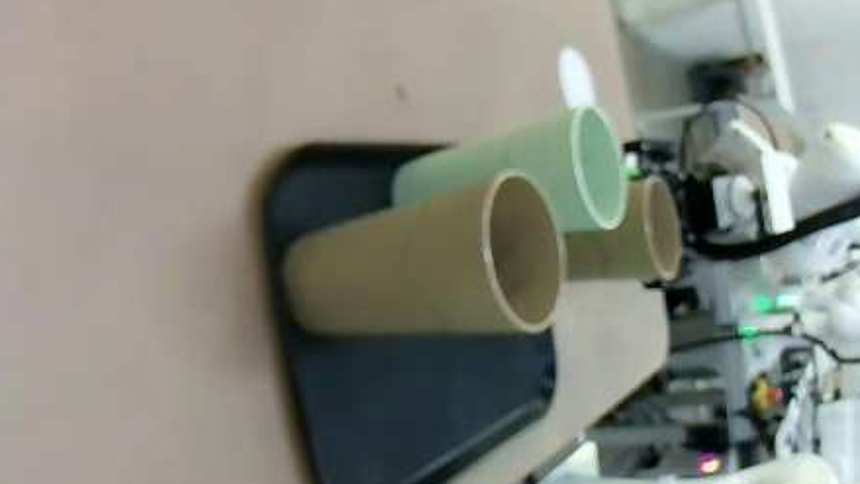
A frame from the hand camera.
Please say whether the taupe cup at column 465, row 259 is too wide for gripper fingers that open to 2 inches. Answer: yes
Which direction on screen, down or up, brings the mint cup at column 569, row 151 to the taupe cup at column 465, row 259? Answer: down
